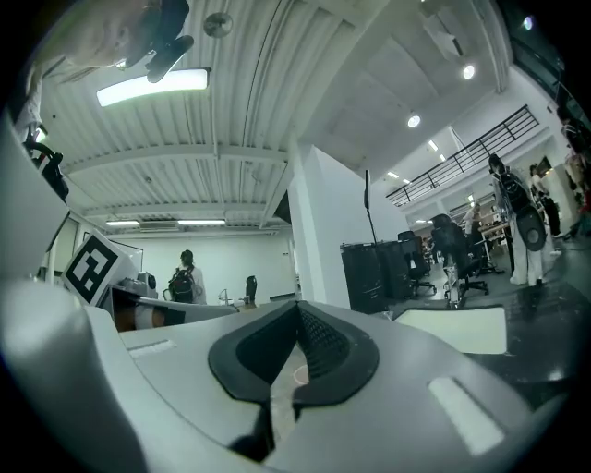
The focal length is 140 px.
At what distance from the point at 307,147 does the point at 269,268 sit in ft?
12.392

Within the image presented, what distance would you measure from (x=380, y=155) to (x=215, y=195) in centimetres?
738.3

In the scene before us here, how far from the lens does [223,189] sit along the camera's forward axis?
262.8 centimetres

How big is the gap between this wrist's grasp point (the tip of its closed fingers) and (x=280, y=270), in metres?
4.643

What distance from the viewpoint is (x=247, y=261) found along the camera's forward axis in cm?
422.1

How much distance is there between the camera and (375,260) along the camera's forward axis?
61.61 inches

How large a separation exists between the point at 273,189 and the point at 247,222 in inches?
76.45

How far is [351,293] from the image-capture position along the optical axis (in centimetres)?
135.5

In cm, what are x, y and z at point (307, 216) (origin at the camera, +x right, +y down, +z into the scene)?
(8.5, -15.5, 133.8)

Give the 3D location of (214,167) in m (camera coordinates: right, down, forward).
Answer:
(-1.405, -1.093, 2.018)

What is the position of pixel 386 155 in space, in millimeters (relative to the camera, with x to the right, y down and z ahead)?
(4426, -3868, 5804)

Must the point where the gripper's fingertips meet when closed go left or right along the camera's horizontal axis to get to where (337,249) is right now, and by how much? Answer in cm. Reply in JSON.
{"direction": "right", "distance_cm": 36.5}

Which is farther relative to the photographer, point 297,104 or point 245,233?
point 245,233

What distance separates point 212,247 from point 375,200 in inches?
191.02

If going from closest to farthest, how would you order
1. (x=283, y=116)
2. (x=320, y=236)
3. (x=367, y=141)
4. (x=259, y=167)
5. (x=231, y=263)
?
(x=320, y=236) < (x=283, y=116) < (x=259, y=167) < (x=231, y=263) < (x=367, y=141)

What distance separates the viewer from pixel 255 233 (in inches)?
174.29

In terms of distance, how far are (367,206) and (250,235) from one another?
12.708 ft

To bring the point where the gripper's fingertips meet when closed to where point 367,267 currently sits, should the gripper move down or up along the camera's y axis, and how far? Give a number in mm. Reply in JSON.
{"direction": "down", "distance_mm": 350}

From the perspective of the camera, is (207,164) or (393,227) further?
(393,227)

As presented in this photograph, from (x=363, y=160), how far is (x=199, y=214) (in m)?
7.459

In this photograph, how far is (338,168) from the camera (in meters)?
3.080

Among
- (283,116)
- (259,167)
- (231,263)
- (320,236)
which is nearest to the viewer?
(320,236)

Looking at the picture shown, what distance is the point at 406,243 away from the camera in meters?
2.086

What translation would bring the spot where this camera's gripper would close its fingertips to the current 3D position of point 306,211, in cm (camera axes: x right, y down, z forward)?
(8.4, -26.4, 124.1)

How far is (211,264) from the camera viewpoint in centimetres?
375.8

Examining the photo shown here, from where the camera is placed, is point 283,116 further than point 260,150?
No

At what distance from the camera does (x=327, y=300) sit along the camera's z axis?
1.043 m
